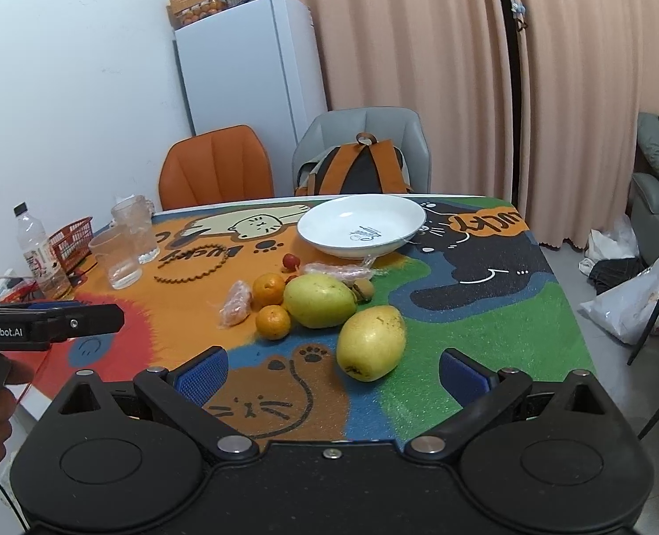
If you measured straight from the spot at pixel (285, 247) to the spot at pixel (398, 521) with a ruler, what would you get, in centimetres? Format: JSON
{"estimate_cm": 53.8}
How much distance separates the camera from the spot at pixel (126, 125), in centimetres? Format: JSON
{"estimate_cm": 99.9}
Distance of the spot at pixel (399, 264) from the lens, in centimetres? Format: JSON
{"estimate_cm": 46.5}
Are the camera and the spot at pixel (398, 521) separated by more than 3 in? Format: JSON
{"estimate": false}
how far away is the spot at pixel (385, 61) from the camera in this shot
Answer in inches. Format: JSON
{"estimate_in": 56.1}
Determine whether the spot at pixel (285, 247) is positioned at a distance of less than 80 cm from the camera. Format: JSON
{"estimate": true}
